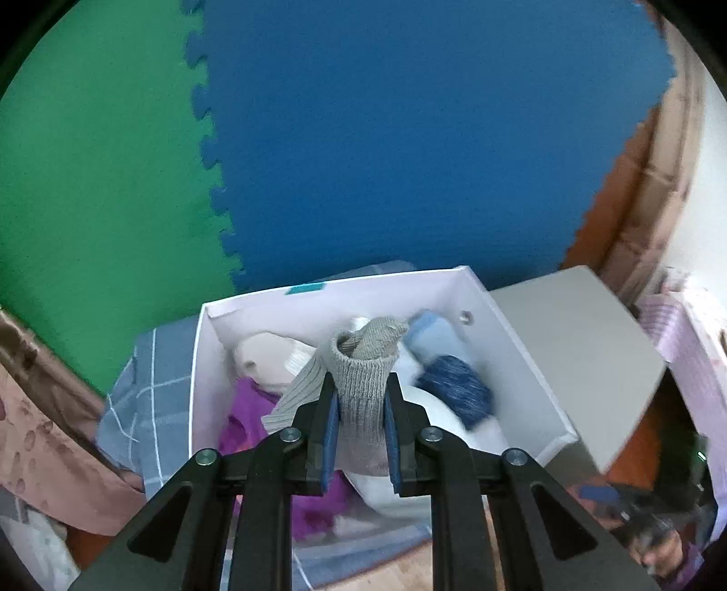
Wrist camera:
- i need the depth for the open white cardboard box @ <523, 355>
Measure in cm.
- 23 cm
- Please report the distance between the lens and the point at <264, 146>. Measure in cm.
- 32 cm
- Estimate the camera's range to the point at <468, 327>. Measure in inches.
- 13 in
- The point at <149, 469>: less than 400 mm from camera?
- Yep
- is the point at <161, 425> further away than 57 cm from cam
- Nope
